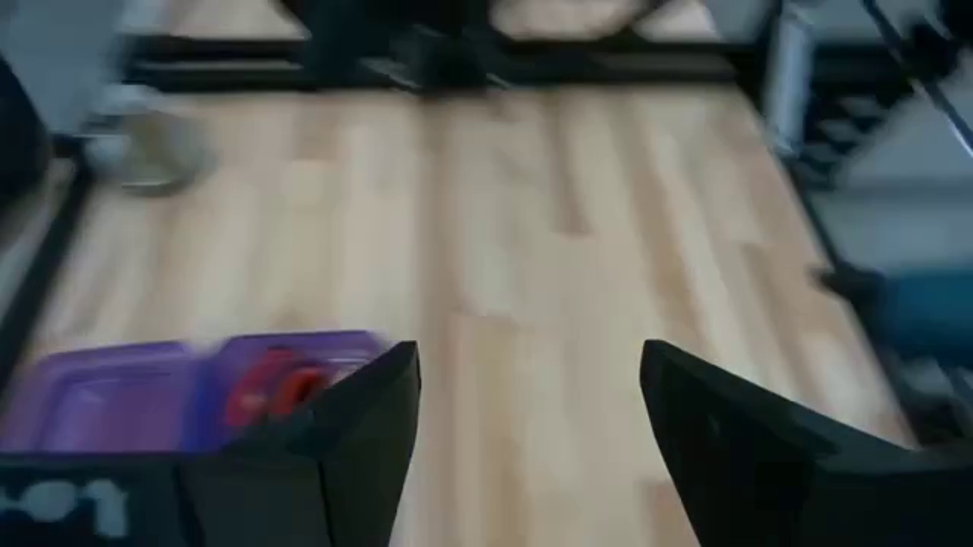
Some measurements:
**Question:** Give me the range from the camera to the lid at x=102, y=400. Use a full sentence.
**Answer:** The camera is separated from the lid at x=102, y=400 by 38.5 cm.

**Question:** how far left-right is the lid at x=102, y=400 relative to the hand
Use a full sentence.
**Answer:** The off-center distance of the lid at x=102, y=400 from the gripper centerline is 31.7 cm left.

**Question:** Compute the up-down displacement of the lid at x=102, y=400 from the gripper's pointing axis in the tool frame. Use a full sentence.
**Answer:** The end-effector-frame vertical offset from the gripper line to the lid at x=102, y=400 comes out to 16.6 cm down.

